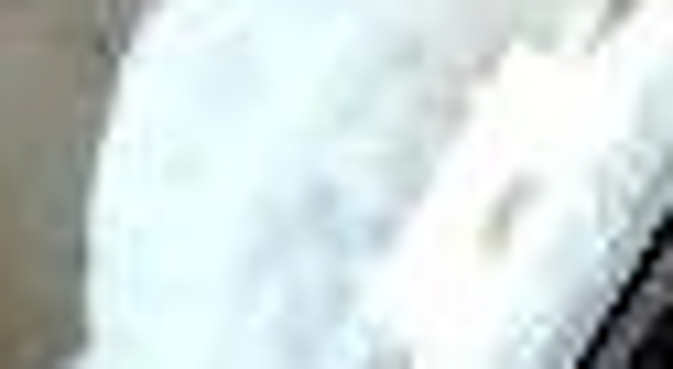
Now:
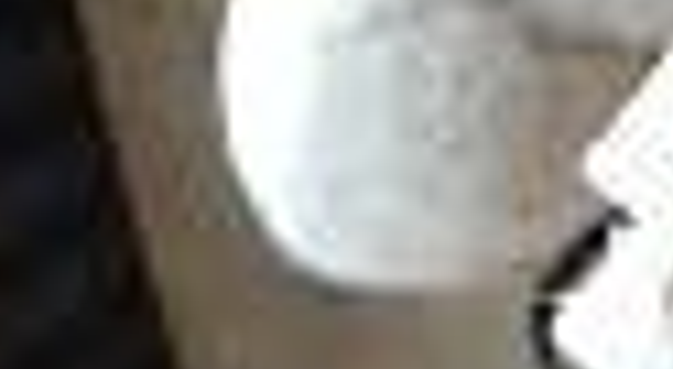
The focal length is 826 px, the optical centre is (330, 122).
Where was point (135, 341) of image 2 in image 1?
out of view
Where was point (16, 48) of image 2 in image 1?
out of view
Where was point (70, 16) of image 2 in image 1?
out of view
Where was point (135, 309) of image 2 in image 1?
out of view
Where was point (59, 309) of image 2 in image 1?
out of view
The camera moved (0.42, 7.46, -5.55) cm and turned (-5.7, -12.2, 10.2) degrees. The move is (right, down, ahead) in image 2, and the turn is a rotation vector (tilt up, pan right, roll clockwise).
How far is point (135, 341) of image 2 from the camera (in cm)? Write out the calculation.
Same point in image 1: out of view, so can't triangulate
Estimated depth ≈ 31.4 cm
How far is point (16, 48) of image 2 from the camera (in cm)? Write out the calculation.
Same point in image 1: out of view, so can't triangulate
Estimated depth ≈ 25.4 cm
